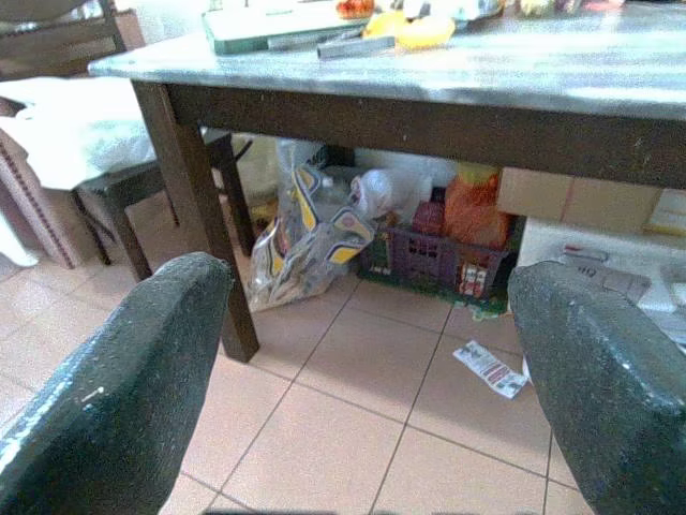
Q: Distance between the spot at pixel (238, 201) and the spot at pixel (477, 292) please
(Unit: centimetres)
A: Approximately 70.9 cm.
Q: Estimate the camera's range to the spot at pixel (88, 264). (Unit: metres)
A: It's about 1.408 m away.
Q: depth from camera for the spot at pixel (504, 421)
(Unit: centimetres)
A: It's roughly 87.6 cm from the lens.
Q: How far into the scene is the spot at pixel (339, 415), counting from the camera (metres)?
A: Its depth is about 0.917 m.
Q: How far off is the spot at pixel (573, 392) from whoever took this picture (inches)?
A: The depth is 3.0 in.
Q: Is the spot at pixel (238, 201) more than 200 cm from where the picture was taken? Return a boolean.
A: false
